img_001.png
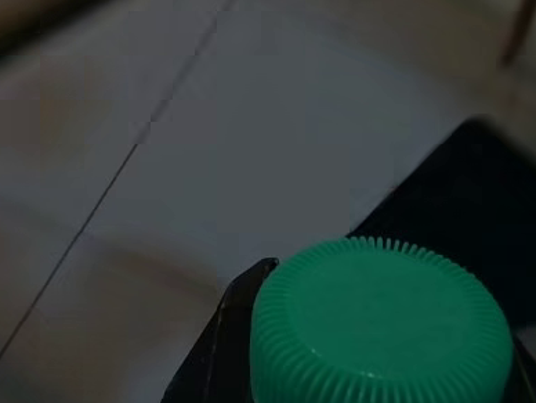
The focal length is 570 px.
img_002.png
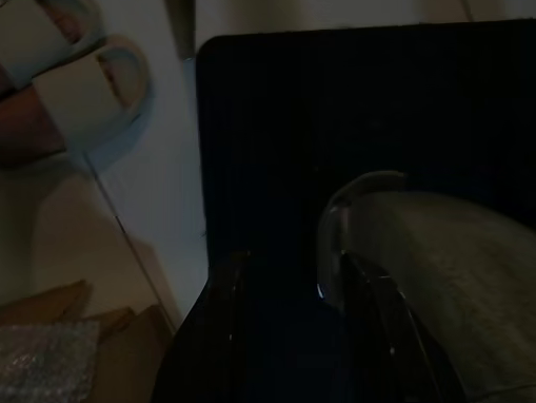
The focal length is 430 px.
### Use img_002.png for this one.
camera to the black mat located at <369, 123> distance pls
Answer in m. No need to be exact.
0.64m.

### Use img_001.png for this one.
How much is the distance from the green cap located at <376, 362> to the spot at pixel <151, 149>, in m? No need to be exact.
0.89m.

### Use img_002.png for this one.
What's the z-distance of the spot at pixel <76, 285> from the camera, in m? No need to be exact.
0.60m.

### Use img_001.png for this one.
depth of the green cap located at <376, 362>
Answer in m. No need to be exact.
0.06m.

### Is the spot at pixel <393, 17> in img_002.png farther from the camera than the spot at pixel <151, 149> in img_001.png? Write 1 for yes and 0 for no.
0

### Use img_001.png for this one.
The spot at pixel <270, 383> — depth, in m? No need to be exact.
0.06m.

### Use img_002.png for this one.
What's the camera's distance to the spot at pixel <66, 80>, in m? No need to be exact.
0.56m.

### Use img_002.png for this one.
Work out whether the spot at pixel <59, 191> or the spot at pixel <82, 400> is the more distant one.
The spot at pixel <59, 191>.

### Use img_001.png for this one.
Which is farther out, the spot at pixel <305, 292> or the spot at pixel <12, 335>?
The spot at pixel <12, 335>.

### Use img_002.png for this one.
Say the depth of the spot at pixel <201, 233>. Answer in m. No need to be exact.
0.65m.

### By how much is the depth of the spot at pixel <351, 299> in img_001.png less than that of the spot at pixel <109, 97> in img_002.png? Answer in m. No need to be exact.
0.50m.

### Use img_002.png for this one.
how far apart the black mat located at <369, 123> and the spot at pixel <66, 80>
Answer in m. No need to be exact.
0.42m.

